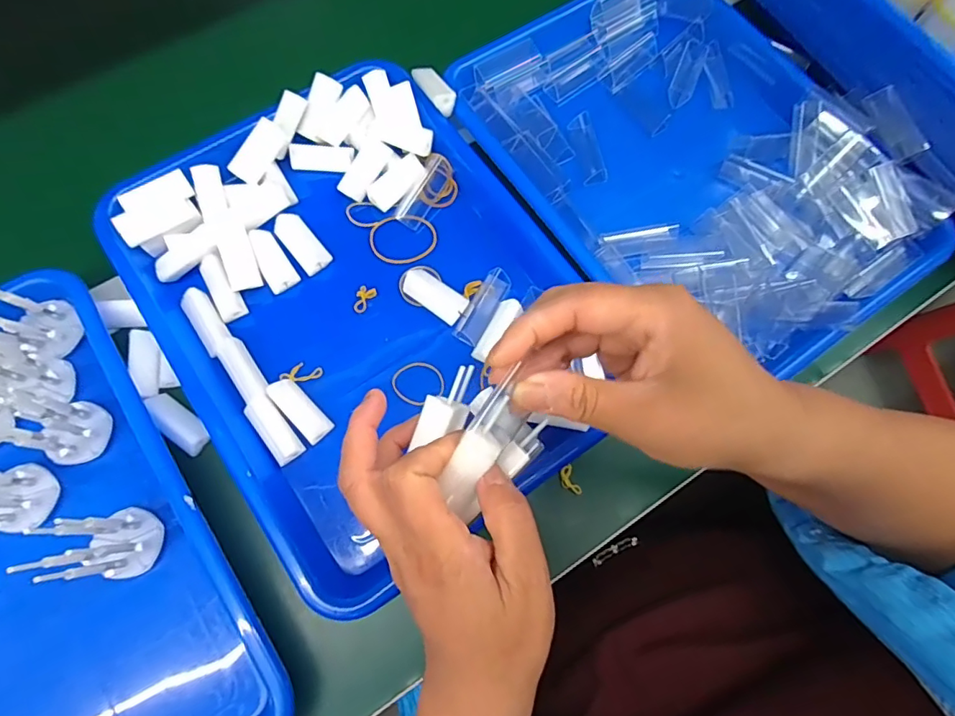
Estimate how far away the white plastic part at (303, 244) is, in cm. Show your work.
Edges: (278, 215), (322, 269)
Actual size ~ 5.0 cm
Apparent size = sqrt((322 - 278)**2 + (269 - 215)**2) = 70 px
Focal length ~ 510 px
Distance from the camera = focal length * actual size / apparent size = 510 * 5.0 / 70 = 36.4 cm
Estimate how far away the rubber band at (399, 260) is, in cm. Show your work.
Edges: (368, 241), (438, 241)
Actual size ~ 5.1 cm
Apparent size = 438 - 368 = 70 px
Distance from the camera = focal length * actual size / apparent size = 510 * 5.1 / 70 = 37.2 cm
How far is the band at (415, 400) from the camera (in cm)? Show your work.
Edges: (395, 394), (440, 371)
Actual size ~ 3.4 cm
Apparent size = sqrt((440 - 395)**2 + (394 - 371)**2) = 51 px
Distance from the camera = focal length * actual size / apparent size = 510 * 3.4 / 51 = 34.0 cm
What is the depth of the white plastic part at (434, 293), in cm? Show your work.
Edges: (403, 274), (461, 314)
Actual size ~ 4.9 cm
Apparent size = sqrt((461 - 403)**2 + (314 - 274)**2) = 70 px
Distance from the camera = focal length * actual size / apparent size = 510 * 4.9 / 70 = 35.7 cm
